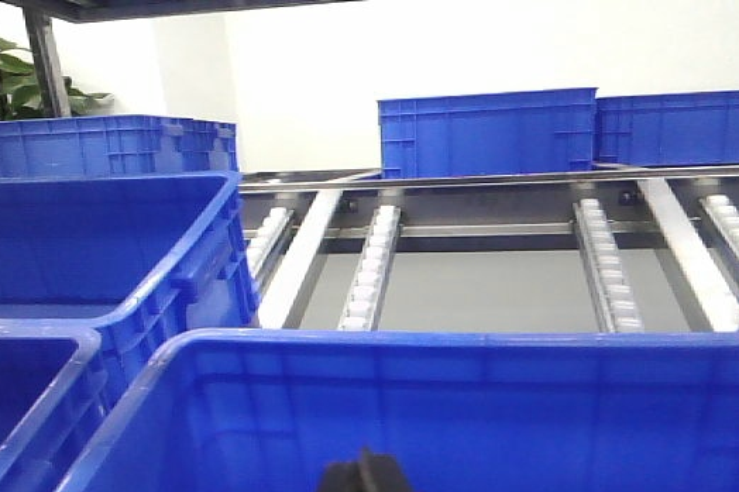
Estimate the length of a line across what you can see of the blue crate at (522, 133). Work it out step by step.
True span ~ 40.0 cm
Edges: (382, 139), (593, 128)
Span in the image = sqrt((593 - 382)**2 + (139 - 128)**2) = 211 px
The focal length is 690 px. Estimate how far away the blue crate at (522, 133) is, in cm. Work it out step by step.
Depth = focal length * true span / span in the image = 690 * 40.0 / 211 = 130.8 cm
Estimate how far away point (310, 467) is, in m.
0.507
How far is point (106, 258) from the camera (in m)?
0.823
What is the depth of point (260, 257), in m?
0.926
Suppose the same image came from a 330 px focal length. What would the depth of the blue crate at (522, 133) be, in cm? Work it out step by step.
Depth = focal length * true span / span in the image = 330 * 40.0 / 211 = 62.6 cm
